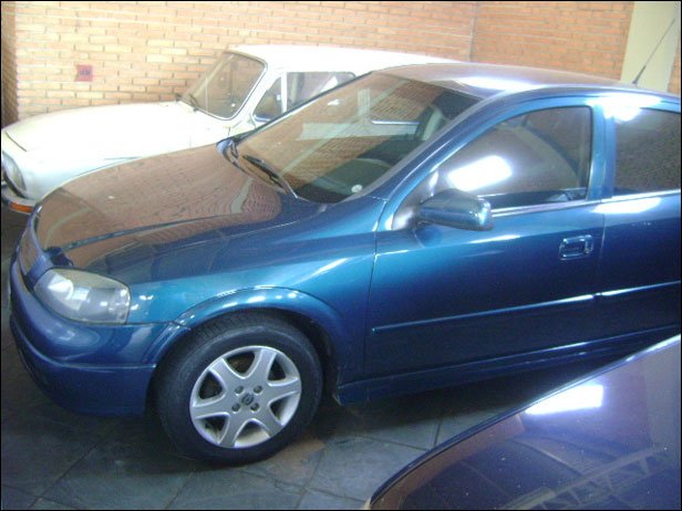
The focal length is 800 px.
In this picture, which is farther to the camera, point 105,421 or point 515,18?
point 515,18

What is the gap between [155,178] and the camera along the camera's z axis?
12.6 feet

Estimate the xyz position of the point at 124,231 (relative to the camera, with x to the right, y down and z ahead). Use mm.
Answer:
(-880, -97, 3248)

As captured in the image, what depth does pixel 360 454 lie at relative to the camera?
3.38 metres

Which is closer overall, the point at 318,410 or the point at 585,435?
the point at 585,435

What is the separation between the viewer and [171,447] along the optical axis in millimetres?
3303

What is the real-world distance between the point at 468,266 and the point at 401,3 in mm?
6554

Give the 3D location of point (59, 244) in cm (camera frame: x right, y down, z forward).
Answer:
(-116, -4, 329)

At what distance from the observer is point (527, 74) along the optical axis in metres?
4.09

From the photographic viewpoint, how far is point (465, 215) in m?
3.16

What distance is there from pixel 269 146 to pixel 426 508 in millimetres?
2622

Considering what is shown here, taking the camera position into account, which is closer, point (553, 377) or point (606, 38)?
point (553, 377)

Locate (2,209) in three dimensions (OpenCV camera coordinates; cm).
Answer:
(-247, -34, 584)

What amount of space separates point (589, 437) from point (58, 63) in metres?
7.24

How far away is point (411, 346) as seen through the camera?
134 inches

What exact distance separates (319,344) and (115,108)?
3.87 m

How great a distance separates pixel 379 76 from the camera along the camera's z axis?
429 cm

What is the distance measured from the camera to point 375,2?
9.08 meters

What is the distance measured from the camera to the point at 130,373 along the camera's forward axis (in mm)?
2947

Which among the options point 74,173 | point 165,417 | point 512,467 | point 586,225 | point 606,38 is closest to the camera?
point 512,467

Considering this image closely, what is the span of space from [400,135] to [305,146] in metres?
0.53

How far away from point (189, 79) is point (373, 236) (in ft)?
18.8

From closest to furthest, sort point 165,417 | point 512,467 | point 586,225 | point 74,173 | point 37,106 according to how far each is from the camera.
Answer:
point 512,467 → point 165,417 → point 586,225 → point 74,173 → point 37,106
